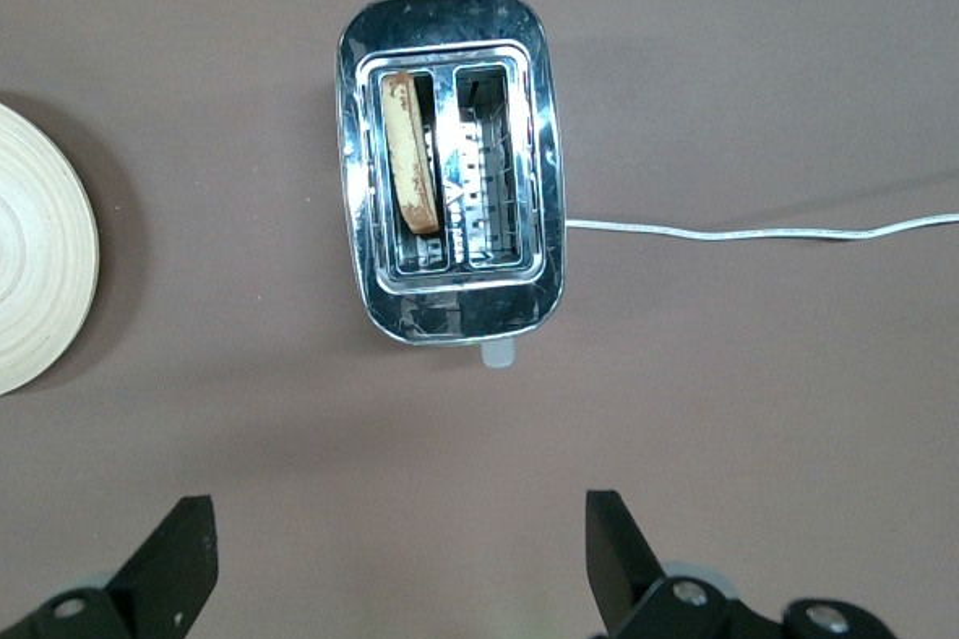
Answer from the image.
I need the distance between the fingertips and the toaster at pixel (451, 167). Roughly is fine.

31 cm

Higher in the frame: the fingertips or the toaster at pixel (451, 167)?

the toaster at pixel (451, 167)

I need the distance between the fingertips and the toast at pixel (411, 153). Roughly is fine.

27 cm

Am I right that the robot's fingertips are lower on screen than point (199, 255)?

yes

